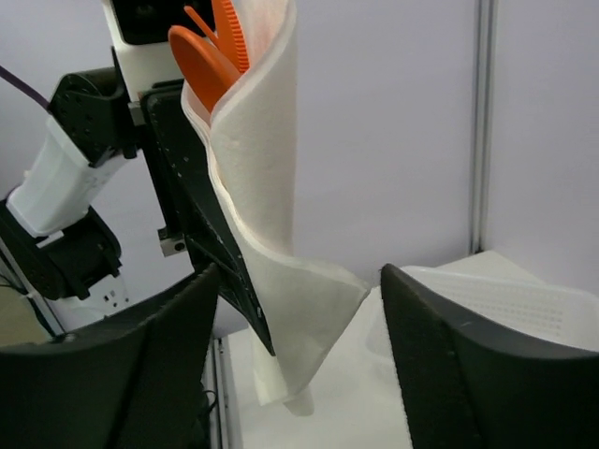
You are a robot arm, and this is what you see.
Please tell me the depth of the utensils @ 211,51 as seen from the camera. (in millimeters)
112 mm.
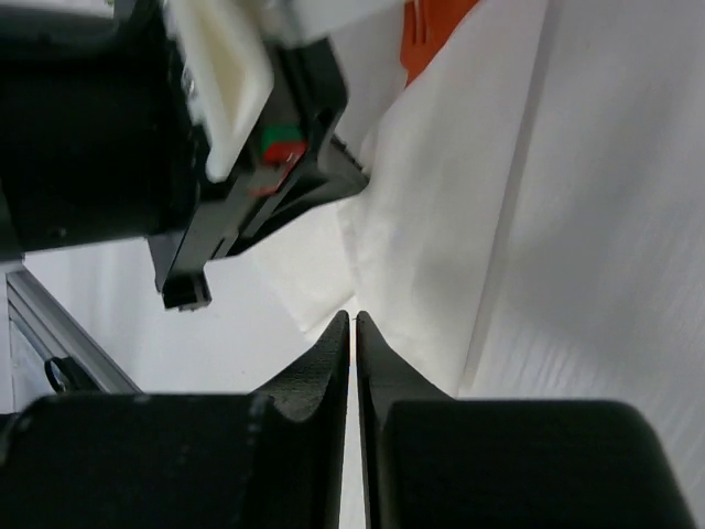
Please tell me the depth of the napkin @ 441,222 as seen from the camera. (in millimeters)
190 mm.
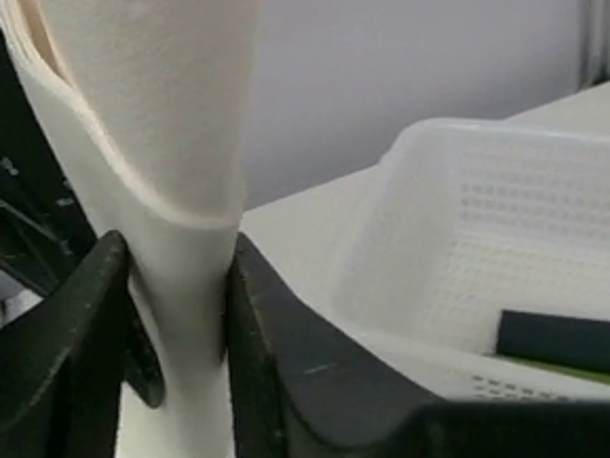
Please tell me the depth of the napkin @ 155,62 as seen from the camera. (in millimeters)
98 mm.
